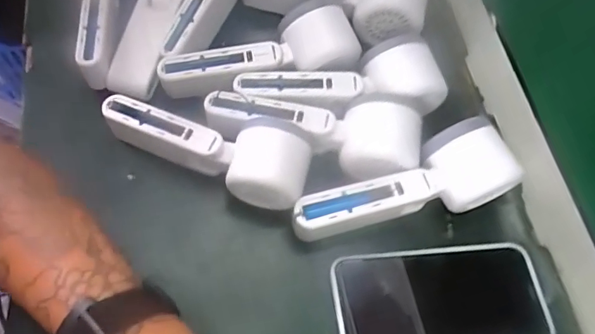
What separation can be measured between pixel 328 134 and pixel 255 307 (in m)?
0.14

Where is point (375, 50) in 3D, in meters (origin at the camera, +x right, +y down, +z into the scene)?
(0.060, -0.094, 0.402)

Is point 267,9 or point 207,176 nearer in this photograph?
point 207,176

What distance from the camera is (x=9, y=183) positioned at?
281mm

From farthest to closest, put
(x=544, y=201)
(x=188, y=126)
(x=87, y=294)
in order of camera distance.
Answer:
(x=544, y=201)
(x=188, y=126)
(x=87, y=294)

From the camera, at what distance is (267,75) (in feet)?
1.29

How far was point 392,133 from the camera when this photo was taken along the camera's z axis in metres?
0.37

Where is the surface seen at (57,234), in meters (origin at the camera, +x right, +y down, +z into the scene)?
(-0.142, 0.040, 0.268)

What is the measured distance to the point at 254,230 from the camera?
0.38 m

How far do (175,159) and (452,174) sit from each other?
0.21 metres

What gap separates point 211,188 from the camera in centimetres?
38.3

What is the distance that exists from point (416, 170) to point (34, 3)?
1.327 feet

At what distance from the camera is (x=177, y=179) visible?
38.5 centimetres

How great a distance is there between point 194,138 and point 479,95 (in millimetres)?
256

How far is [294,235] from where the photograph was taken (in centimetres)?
37.9

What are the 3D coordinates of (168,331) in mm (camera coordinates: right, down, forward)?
(-70, 89, 255)

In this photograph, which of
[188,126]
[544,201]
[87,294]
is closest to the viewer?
[87,294]

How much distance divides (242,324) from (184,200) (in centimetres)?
10.5

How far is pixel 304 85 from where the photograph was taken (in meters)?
0.39

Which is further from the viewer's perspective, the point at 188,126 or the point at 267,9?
the point at 267,9

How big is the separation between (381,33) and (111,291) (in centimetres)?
31.1

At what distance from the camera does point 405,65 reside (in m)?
0.42

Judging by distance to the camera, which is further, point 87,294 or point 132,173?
point 132,173
